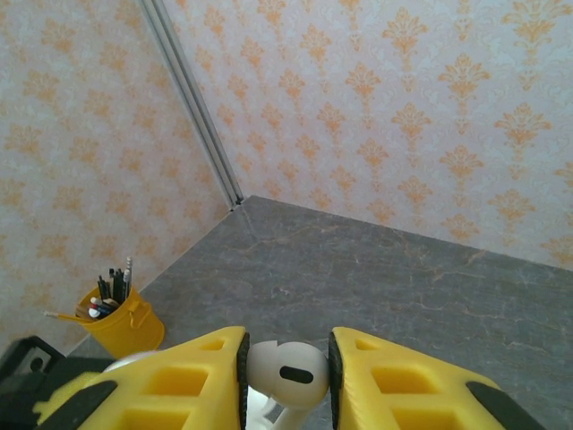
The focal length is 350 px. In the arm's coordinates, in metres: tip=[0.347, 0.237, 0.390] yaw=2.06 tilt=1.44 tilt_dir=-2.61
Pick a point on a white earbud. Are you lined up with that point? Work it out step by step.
White earbud: pixel (284, 369)
Going straight down, the gripper lands at: (291, 343)
Gap right in the picture ~ -0.001 m
Gap up in the picture ~ -0.008 m
Picture right, in the arm's axes = (cos(yaw), sin(yaw)) = (cos(2.06), sin(2.06)) = (-0.470, 0.883)
Picture up, in the arm's axes = (-sin(yaw), cos(yaw)) = (-0.883, -0.470)
Move = gap right * picture right + gap up * picture up = -0.001 * (-0.470, 0.883) + (-0.008) * (-0.883, -0.470) = (0.008, 0.003) m
Goal = tip + move = (0.347, 0.237) + (0.008, 0.003) = (0.355, 0.240) m
Length of the move = sqrt(0.008**2 + 0.003**2) = 0.009 m
Lined up (within 0.02 m)? 0.009 < 0.02, so yes
